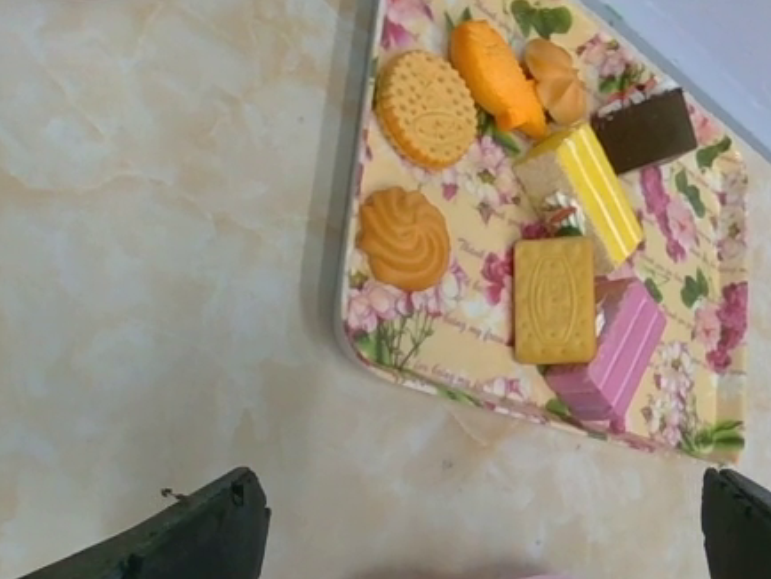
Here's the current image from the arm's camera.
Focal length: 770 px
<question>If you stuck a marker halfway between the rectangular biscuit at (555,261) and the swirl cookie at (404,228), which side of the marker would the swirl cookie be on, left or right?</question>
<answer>left</answer>
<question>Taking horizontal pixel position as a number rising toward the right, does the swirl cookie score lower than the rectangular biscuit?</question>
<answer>yes</answer>
